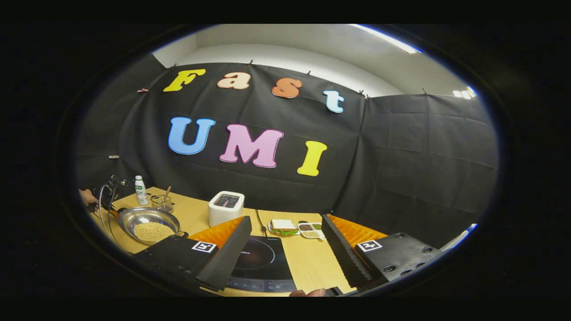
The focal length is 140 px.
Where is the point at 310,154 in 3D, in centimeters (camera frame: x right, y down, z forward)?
(16.4, -12.5, 90.0)

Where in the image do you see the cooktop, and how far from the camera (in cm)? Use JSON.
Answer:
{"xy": [258, 258], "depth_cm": 33.2}

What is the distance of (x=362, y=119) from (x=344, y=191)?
720mm

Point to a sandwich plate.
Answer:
(283,226)

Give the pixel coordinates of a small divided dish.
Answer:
(310, 229)

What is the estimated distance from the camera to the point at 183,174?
0.728 m

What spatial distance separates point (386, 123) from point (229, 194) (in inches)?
47.24

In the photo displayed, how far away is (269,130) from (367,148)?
0.761 meters

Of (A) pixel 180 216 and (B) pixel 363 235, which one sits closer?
(B) pixel 363 235

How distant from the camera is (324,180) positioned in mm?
964

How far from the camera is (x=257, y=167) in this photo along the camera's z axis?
33.03 inches

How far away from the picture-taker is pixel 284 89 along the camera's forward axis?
777 mm

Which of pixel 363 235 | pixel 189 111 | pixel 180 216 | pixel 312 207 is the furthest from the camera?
pixel 312 207

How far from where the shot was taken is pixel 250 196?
86.5cm

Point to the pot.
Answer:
(149,223)

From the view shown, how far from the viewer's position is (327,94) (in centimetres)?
83.6

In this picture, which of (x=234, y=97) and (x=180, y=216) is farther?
(x=234, y=97)

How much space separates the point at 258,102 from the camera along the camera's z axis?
0.760 metres

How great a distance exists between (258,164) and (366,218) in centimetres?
89.3

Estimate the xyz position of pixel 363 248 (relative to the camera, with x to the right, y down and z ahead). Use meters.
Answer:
(0.052, 0.058, 0.062)

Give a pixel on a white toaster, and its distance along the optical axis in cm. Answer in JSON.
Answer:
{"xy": [226, 207], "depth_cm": 46.5}

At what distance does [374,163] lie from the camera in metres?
0.848
